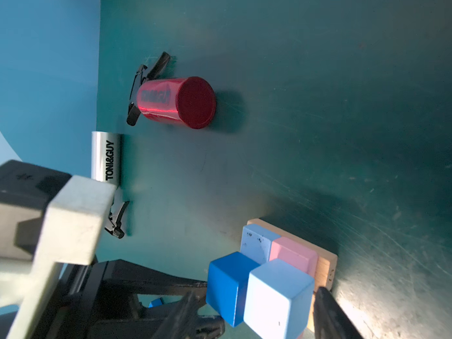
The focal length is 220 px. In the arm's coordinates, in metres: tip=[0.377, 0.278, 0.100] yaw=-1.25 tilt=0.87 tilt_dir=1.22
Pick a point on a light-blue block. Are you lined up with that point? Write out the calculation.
Light-blue block: at (280, 288)
Where the gripper would land, going straight down: (246, 301)
Error right in the image: about -0.004 m
Error up in the image: about -0.007 m, ignoring height (the point only appears above the landing spot because of the viewpoint)
Image right, in the arm's axes = (cos(yaw), sin(yaw)) = (cos(-1.25), sin(-1.25)) = (0.315, -0.949)
Image up, in the arm's axes = (-sin(yaw), cos(yaw)) = (0.949, 0.315)
Move = error right * image right + error up * image up = -0.004 * (0.315, -0.949) + (-0.007) * (0.949, 0.315) = (-0.008, 0.002) m
Goal = tip + move = (0.377, 0.278) + (-0.008, 0.002) = (0.369, 0.280) m
Length of the move = sqrt((-0.008)^2 + 0.002^2) = 0.008 m
Lined up (within 0.02 m)? 0.008 < 0.02, so yes
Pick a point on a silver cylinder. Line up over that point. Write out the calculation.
Silver cylinder: at (105, 140)
Where the gripper would land, going straight down: (246, 301)
Error right in the image: about -0.402 m
Error up in the image: about 0.123 m
Image right, in the arm's axes = (cos(yaw), sin(yaw)) = (cos(-1.25), sin(-1.25)) = (0.315, -0.949)
Image up, in the arm's axes = (-sin(yaw), cos(yaw)) = (0.949, 0.315)
Move = error right * image right + error up * image up = -0.402 * (0.315, -0.949) + 0.123 * (0.949, 0.315) = (-0.010, 0.420) m
Goal = tip + move = (0.377, 0.278) + (-0.010, 0.420) = (0.367, 0.698) m
Length of the move = sqrt((-0.010)^2 + 0.420^2) = 0.420 m
Lined up before the move (within 0.02 m)? 0.420 >= 0.02, so no
